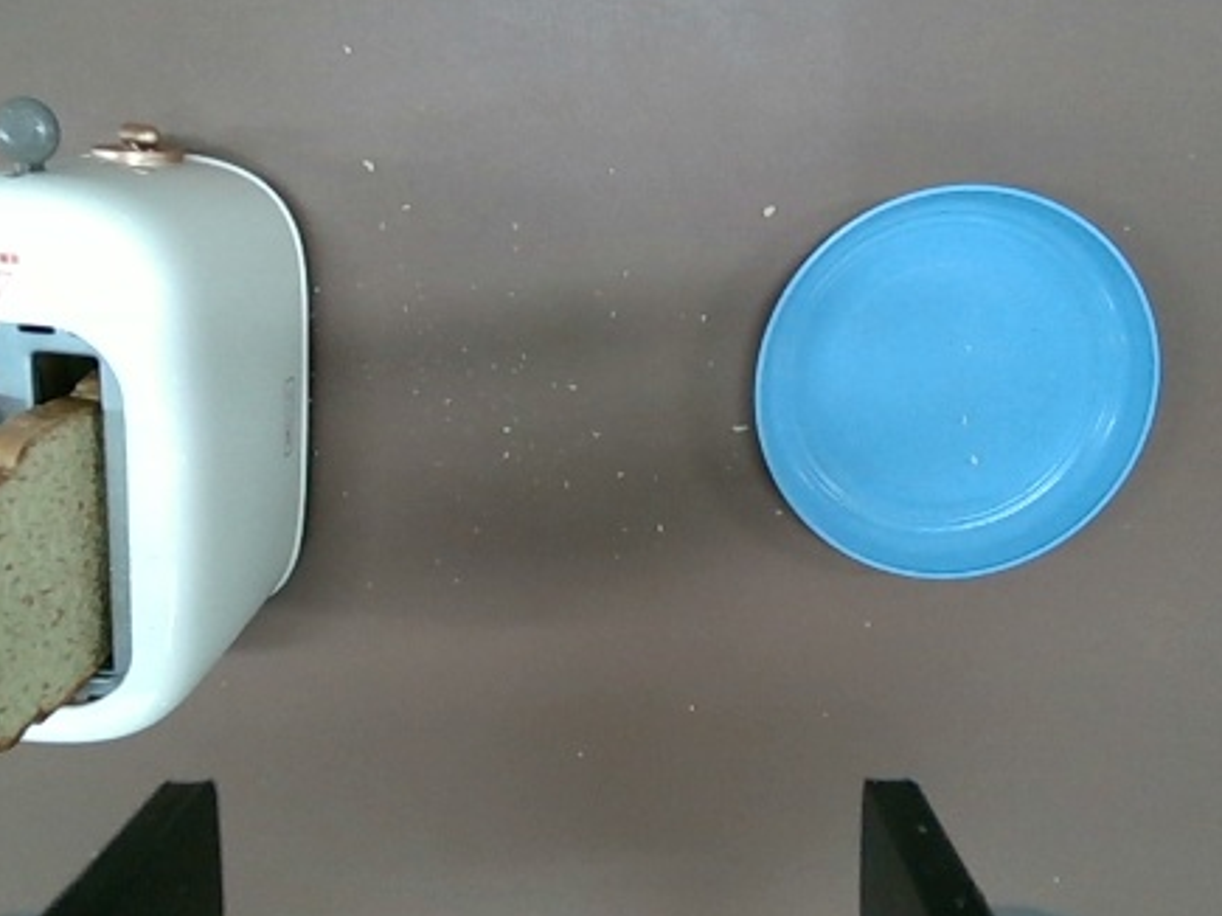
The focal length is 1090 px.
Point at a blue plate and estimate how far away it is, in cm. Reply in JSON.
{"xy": [956, 377], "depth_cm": 54.8}
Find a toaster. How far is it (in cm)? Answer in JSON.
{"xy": [139, 259], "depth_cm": 38.7}
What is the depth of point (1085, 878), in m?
0.626
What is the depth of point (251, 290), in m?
0.462
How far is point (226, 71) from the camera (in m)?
0.521
